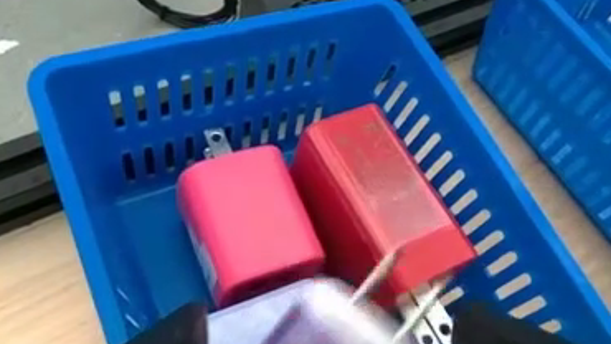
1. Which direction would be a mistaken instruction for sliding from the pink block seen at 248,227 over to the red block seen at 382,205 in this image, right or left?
left
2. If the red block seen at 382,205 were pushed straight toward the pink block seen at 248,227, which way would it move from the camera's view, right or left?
left
